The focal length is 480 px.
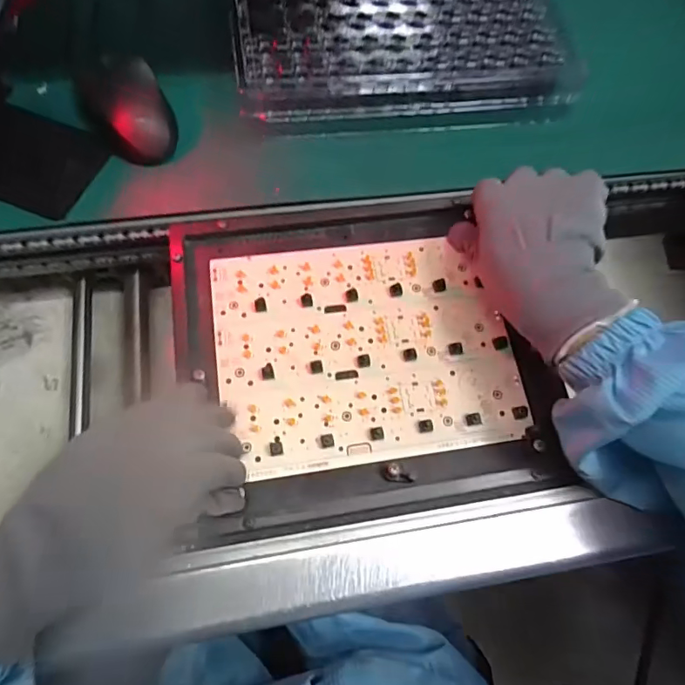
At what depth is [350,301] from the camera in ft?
1.217

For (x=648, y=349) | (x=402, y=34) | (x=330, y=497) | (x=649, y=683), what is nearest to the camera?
(x=648, y=349)

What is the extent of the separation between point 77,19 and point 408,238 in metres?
0.339

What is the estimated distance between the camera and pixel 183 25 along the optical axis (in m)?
0.471

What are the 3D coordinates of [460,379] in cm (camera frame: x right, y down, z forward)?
(8.7, 2.7, 35.6)

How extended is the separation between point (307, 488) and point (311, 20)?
0.372 metres

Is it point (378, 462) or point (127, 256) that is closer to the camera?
point (378, 462)

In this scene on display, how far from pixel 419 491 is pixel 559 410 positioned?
0.337ft

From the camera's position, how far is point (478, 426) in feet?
1.125

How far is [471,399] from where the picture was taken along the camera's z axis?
13.81 inches

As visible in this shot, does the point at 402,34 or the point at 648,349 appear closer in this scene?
the point at 648,349

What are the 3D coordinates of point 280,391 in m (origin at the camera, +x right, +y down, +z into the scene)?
(-0.044, 0.035, 0.344)

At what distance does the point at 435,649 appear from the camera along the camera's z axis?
0.388m

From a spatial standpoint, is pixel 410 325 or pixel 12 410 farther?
pixel 12 410

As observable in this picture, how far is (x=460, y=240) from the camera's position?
38.5 centimetres

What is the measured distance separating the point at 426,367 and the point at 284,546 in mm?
157

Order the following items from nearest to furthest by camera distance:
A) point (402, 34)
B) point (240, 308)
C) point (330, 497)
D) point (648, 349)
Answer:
1. point (648, 349)
2. point (330, 497)
3. point (240, 308)
4. point (402, 34)

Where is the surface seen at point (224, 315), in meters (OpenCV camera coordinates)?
(-0.088, -0.020, 0.361)

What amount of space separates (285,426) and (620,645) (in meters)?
0.856

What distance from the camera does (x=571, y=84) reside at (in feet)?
1.329

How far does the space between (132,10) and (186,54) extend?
0.057 m

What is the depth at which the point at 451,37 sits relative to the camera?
0.410 metres

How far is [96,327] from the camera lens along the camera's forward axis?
45.8 centimetres
